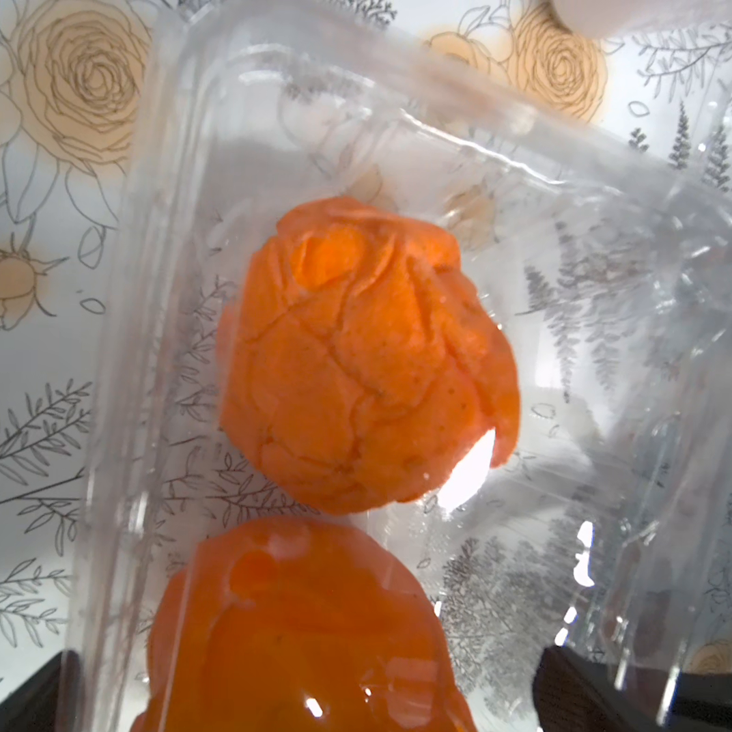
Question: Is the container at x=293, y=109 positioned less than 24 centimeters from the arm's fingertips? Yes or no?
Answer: yes

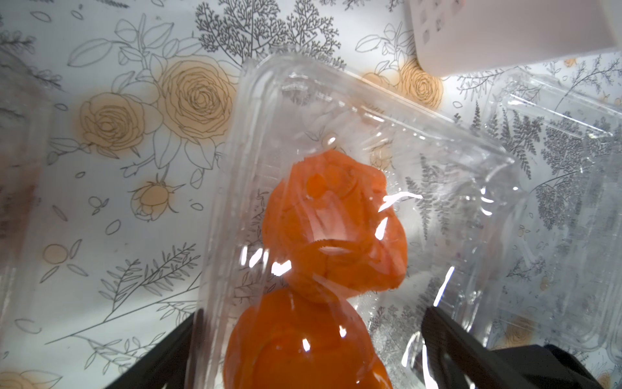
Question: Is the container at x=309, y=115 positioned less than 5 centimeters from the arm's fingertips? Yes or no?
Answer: no

